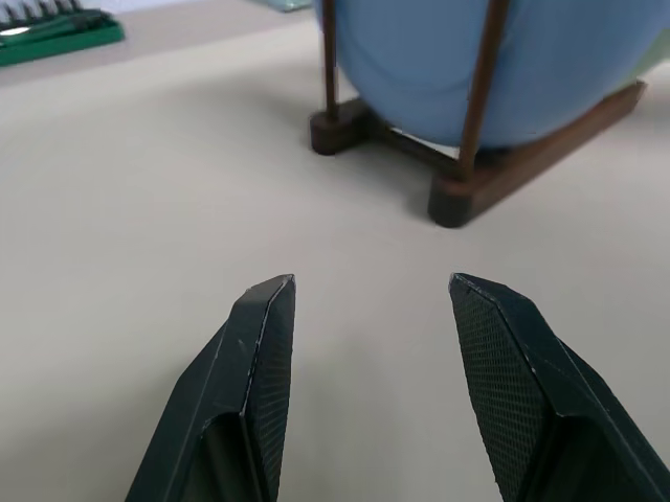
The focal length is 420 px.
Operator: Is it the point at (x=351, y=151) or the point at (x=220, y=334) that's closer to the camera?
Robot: point at (x=220, y=334)
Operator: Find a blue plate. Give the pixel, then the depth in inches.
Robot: (x=529, y=78), 6 inches
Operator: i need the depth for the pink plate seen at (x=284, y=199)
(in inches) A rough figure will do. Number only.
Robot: not in the image
